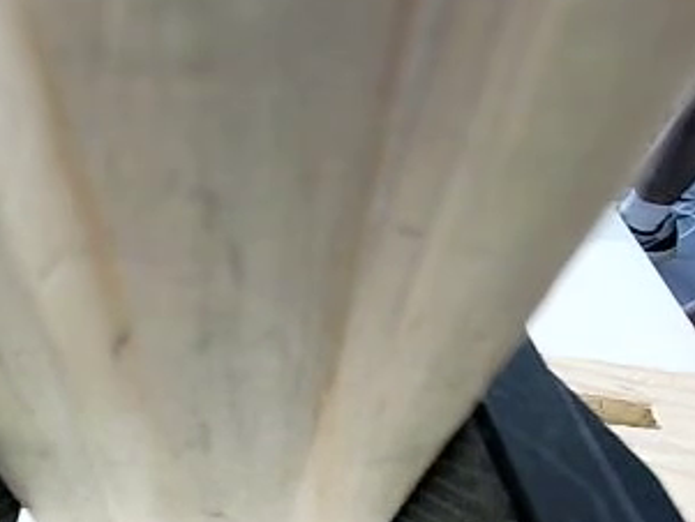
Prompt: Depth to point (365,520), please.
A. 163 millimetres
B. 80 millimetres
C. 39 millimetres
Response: B.

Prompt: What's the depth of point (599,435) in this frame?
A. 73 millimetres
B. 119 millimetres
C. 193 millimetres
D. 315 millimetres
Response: A.

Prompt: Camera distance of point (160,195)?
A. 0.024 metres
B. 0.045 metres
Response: B.

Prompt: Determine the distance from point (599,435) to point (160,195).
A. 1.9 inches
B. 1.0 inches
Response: A.

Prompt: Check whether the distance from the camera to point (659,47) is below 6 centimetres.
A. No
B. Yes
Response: B.

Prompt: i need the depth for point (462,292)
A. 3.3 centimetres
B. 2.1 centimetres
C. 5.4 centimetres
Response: C.

